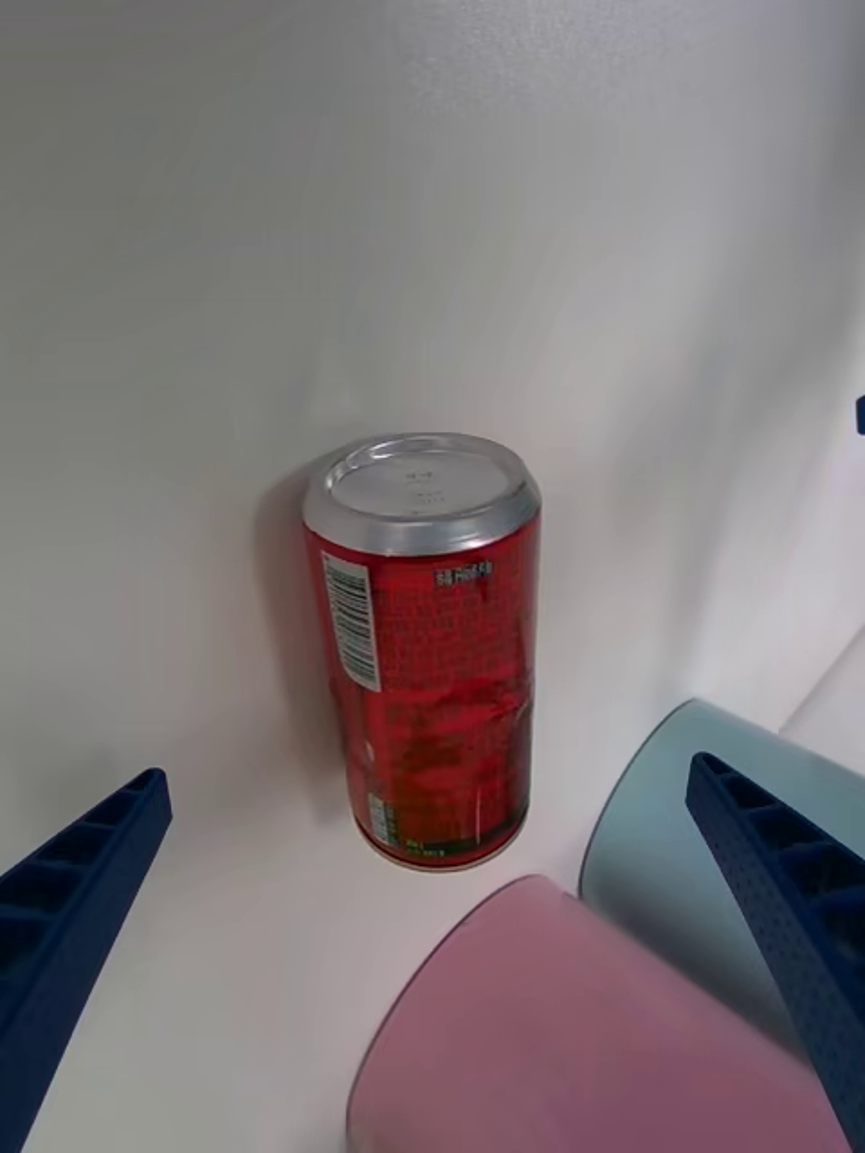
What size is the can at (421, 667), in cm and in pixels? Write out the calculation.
True size ≈ 11.0 cm
Edges: (421, 435), (421, 867)
Apparent size = 867 - 435 = 432 px
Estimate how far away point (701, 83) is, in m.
0.21
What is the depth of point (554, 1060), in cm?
26.4
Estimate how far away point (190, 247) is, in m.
0.13
